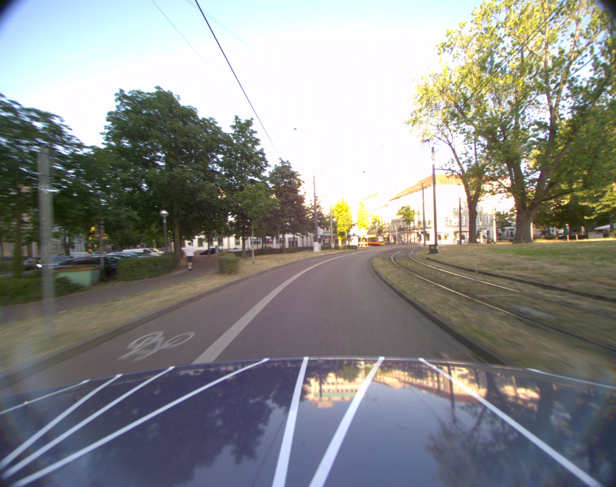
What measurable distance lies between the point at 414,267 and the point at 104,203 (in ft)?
51.2

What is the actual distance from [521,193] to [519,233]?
3.33 m

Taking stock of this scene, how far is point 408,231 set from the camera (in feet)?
247

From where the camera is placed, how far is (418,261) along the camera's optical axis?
1625 centimetres

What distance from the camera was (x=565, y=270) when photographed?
26.8 feet

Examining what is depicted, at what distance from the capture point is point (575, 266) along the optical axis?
26.6 feet

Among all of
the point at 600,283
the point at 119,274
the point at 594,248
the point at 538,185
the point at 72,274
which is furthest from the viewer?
the point at 538,185

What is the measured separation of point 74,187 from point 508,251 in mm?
24003

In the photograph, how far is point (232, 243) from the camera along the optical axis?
5588 cm

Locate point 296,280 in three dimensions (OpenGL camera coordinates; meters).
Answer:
(-0.53, -1.63, -9.86)

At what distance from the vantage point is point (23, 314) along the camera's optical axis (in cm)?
618

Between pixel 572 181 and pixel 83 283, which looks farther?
pixel 572 181

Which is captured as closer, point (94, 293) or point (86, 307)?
point (86, 307)

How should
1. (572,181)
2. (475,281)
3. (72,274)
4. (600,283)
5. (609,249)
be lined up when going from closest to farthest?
(600,283)
(475,281)
(72,274)
(609,249)
(572,181)

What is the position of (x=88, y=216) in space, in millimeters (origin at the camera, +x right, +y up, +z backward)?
(-8966, 1115, -9073)

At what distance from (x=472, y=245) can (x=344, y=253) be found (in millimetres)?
14179

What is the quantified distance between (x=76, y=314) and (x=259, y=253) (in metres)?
21.5

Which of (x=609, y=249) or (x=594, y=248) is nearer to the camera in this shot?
(x=609, y=249)

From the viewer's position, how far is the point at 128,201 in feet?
42.7

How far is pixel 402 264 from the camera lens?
48.4 ft

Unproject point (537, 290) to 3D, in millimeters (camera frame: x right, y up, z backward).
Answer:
(6321, -1296, -6184)

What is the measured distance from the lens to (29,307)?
7.04 metres

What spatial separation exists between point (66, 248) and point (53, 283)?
51.2 metres
